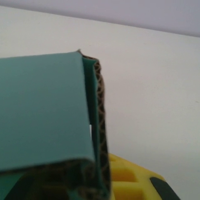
What distance is the spot at pixel [147, 77] from the camera at?
around 0.325 meters
Which one is more in the foreground, the spot at pixel [178, 131] or the spot at pixel [130, 61]?
the spot at pixel [178, 131]
From the camera, how far is the spot at pixel [127, 53]?
around 0.359 meters
